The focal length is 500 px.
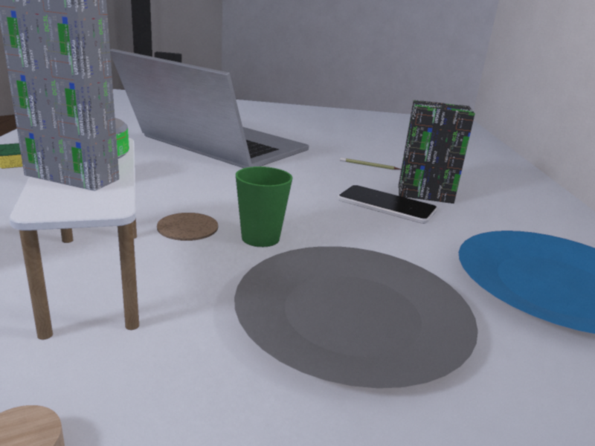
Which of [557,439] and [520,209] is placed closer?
[557,439]

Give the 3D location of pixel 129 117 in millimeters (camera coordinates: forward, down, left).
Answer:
(1256, -268, 424)

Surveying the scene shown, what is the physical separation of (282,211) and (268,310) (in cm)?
17.4

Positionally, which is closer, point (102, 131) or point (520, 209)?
point (102, 131)

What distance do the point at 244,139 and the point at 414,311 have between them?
0.496 m

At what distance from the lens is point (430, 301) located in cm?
57.2

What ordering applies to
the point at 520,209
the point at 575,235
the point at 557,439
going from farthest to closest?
the point at 520,209 > the point at 575,235 > the point at 557,439

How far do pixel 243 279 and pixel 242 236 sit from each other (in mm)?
127

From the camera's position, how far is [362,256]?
25.60 inches

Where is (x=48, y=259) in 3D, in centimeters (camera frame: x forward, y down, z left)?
(60.5, 4.5, 30.3)

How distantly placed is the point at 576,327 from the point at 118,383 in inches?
18.37

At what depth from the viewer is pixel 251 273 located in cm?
58.3

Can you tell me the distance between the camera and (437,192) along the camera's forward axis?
0.884 m

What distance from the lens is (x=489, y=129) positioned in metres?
1.438

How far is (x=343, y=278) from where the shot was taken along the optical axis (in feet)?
2.015

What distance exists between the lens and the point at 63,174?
0.476 m

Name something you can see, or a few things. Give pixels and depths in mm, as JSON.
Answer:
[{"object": "plate", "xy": [355, 317], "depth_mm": 542}, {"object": "laptop", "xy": [195, 111], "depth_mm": 944}, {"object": "box", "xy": [435, 151], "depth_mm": 855}, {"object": "phone", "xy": [388, 204], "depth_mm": 840}]

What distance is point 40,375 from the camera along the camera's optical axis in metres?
0.431
